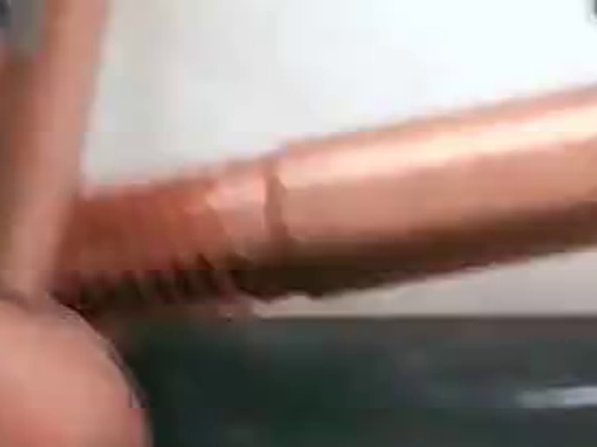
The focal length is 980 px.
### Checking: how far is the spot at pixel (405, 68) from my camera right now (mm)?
about 137 mm

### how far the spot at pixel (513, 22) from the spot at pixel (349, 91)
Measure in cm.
about 2.4 cm

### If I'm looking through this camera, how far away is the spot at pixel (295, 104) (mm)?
about 138 mm

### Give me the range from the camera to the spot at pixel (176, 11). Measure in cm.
about 13.2 cm

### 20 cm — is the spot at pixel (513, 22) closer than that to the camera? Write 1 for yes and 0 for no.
1

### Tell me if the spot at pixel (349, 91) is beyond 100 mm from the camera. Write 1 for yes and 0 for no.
1

